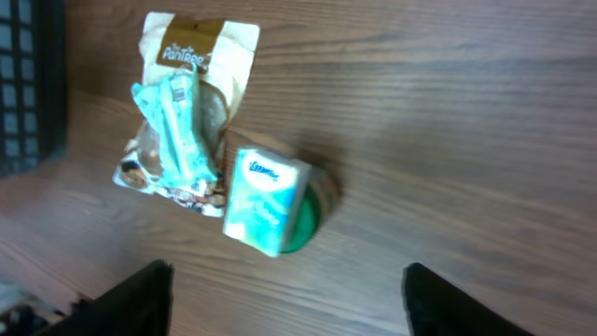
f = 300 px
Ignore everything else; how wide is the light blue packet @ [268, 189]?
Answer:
5.2 centimetres
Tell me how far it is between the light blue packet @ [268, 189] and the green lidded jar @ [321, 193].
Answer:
6.4 centimetres
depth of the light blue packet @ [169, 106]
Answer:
31.6 centimetres
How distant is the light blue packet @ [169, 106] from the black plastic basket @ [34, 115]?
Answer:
26.4 centimetres
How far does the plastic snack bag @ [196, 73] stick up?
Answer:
6.4 centimetres
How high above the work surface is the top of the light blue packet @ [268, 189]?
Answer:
11.2 centimetres
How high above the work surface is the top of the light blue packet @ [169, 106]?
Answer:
6.4 centimetres
